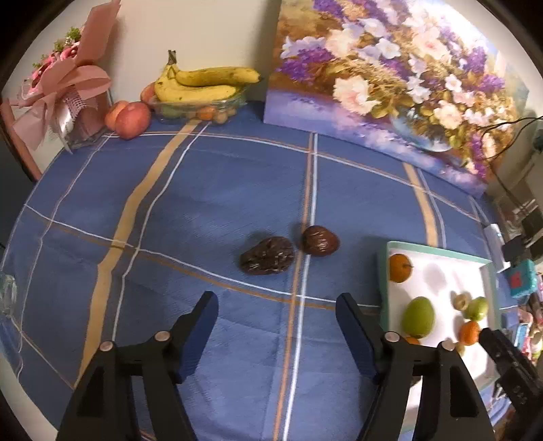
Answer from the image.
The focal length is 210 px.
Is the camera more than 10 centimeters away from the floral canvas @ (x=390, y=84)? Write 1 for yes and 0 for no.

1

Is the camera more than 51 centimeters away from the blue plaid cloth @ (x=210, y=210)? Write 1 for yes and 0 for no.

0

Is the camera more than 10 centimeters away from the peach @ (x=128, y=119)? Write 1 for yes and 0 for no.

1

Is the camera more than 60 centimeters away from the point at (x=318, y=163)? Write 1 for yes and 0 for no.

0

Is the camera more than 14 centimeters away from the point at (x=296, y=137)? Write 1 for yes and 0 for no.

1

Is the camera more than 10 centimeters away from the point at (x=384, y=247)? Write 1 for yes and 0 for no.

1

